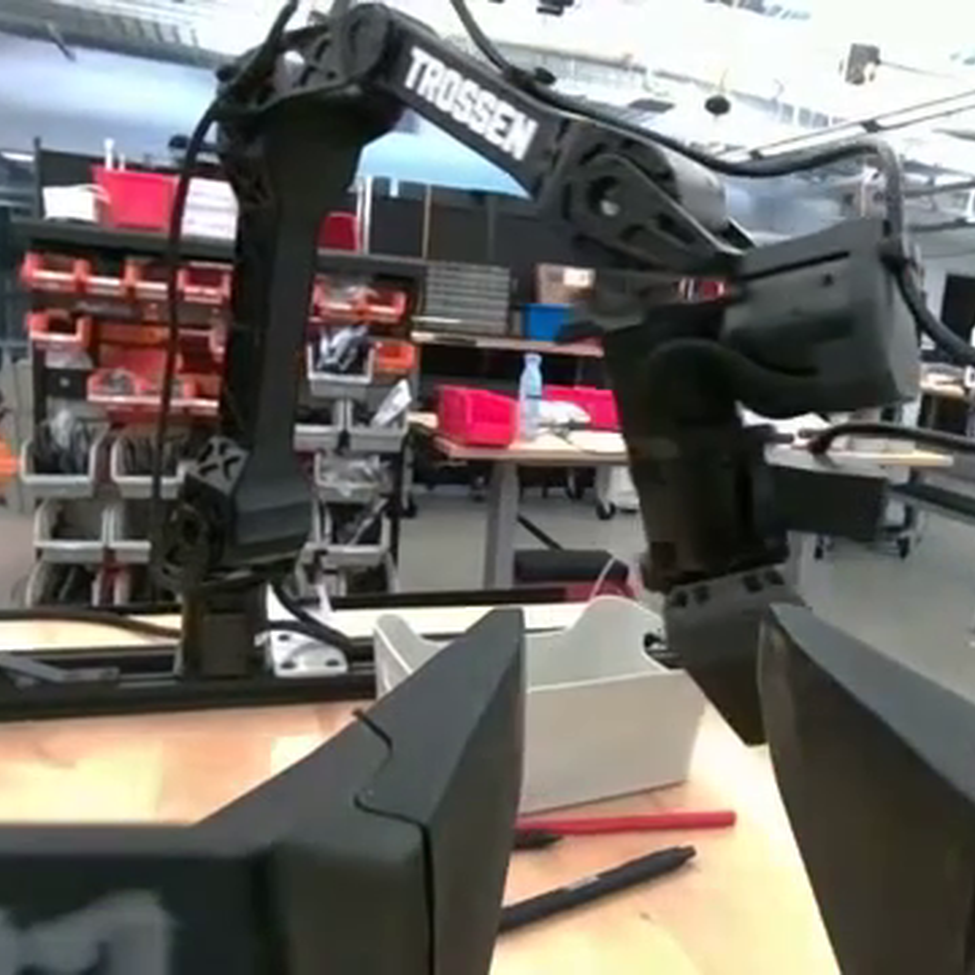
> Is the white bin seen at 616,708 beyond where the jaws end up after a 19 cm advance along their pointing direction? (yes/no)
Yes
